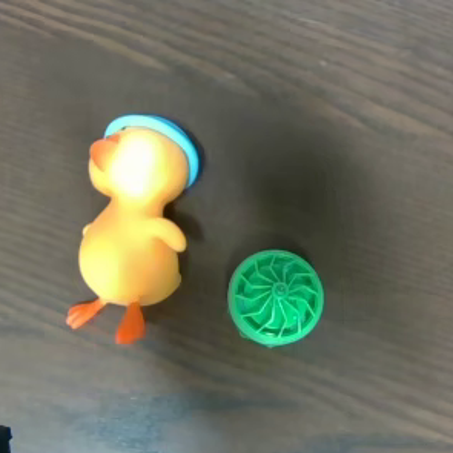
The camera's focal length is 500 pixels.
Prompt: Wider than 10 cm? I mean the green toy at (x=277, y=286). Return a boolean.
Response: false

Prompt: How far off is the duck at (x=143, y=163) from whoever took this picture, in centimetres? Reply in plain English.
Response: From the lens, the duck at (x=143, y=163) is about 25.5 cm away.

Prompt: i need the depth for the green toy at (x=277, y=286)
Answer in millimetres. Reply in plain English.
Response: The depth of the green toy at (x=277, y=286) is 265 mm.

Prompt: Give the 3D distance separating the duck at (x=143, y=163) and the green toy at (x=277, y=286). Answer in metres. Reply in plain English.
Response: The segment joining the duck at (x=143, y=163) and the green toy at (x=277, y=286) has a length of 0.094 m.

